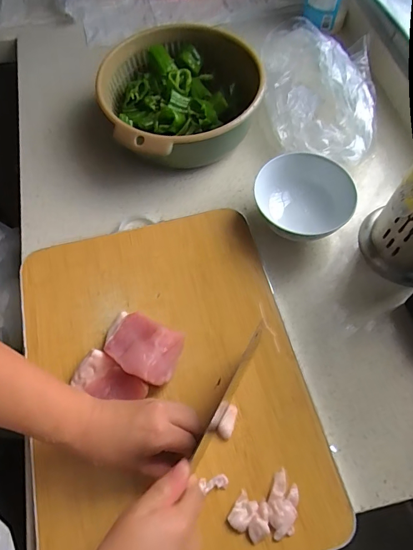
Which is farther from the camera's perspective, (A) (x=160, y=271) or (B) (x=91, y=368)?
(A) (x=160, y=271)

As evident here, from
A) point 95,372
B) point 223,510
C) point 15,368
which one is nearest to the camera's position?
point 15,368

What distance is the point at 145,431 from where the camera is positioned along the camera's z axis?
342 millimetres

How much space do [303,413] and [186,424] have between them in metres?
0.127

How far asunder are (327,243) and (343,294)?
0.073 metres

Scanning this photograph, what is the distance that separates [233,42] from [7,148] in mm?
662

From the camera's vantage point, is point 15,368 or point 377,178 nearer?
point 15,368

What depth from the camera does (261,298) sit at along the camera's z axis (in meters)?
0.478

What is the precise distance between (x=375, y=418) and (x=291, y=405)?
94mm

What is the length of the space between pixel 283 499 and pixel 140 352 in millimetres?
198

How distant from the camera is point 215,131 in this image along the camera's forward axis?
1.638 feet

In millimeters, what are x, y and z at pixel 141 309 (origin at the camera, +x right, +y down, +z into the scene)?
(-77, 42, 471)

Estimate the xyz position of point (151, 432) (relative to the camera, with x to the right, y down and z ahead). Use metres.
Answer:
(-0.048, 0.137, 0.342)

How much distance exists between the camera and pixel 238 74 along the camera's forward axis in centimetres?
61.3

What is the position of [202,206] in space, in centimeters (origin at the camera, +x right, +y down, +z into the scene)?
(-0.6, -9.7, 55.7)

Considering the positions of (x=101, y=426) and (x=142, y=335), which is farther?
(x=142, y=335)

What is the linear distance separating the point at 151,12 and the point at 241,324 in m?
0.658

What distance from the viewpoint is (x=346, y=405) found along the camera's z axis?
0.434 m

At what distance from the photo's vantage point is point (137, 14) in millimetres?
769

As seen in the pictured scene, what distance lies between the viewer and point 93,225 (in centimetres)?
54.4

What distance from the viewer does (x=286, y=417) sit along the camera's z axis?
412 millimetres

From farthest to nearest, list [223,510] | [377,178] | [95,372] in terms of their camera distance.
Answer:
[377,178], [95,372], [223,510]

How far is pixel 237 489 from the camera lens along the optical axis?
0.386m
